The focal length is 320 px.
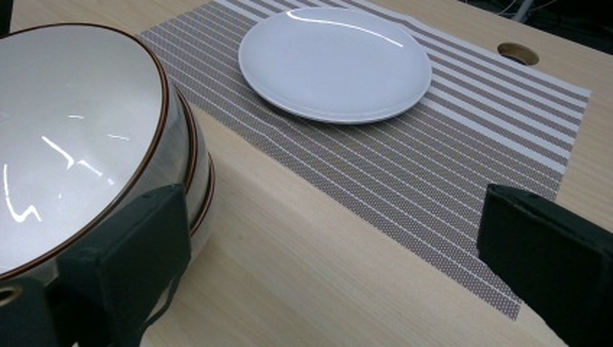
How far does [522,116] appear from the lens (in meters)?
0.318

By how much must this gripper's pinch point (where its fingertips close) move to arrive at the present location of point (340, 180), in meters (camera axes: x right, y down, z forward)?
(0.019, -0.001, 0.144)

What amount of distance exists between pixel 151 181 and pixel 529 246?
0.111 m

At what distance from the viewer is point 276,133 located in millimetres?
282

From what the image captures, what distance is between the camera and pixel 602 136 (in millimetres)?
308

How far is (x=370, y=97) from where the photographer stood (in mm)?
309

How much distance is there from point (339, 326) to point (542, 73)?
377 millimetres

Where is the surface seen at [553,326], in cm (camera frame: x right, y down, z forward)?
(5.4, 3.4, 6.9)

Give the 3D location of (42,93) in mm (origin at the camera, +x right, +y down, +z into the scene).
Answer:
(-119, -36, 141)

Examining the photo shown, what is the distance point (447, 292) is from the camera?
0.682 ft

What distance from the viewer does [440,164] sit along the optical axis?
273 mm

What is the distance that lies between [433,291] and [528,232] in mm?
154

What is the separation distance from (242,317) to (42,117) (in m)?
0.148

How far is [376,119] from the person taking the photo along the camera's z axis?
0.276 m

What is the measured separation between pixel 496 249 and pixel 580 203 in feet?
0.818

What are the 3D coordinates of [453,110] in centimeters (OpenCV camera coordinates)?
(14.9, -6.3, 31.6)

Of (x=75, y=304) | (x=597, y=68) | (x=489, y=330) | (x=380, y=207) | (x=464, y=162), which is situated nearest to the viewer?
(x=75, y=304)

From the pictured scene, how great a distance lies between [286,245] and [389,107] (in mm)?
160

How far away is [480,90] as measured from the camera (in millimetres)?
338

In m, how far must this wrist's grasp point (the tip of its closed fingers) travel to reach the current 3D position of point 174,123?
0.071

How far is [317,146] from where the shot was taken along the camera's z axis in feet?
0.905

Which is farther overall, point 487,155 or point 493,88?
point 493,88

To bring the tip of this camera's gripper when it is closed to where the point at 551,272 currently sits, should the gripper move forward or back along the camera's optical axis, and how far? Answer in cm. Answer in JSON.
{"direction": "back", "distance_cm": 4.5}

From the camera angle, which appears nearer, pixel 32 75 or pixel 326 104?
pixel 32 75

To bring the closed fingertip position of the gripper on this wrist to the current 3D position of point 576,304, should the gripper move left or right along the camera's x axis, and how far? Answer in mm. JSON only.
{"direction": "right", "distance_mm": 46}

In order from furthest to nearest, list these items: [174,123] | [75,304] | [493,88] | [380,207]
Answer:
1. [493,88]
2. [380,207]
3. [174,123]
4. [75,304]

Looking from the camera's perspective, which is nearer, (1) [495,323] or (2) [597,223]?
(1) [495,323]
